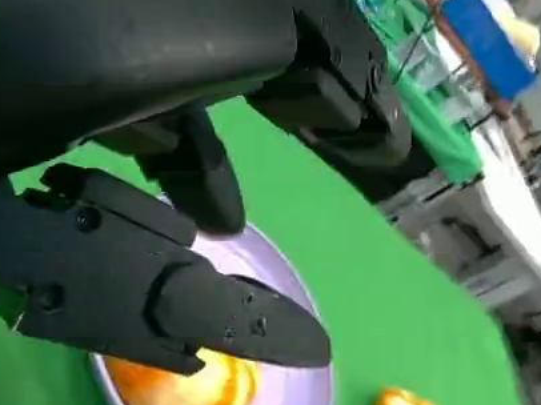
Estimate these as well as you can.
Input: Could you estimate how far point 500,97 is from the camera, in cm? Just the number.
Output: 97.9
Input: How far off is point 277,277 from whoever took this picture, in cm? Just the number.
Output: 41.7
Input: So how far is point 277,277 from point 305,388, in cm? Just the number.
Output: 8.8
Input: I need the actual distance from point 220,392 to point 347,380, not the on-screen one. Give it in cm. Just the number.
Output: 18.7
